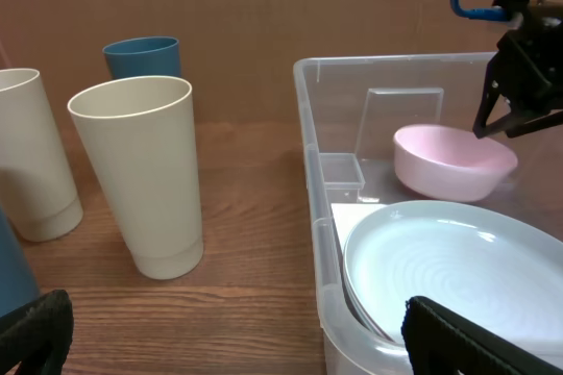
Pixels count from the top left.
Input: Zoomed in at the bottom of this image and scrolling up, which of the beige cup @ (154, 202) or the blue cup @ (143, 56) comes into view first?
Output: the beige cup
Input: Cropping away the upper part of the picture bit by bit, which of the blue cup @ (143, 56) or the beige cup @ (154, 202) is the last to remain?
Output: the beige cup
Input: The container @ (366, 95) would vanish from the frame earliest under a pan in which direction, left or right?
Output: left
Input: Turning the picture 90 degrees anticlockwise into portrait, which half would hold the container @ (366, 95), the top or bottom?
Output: top
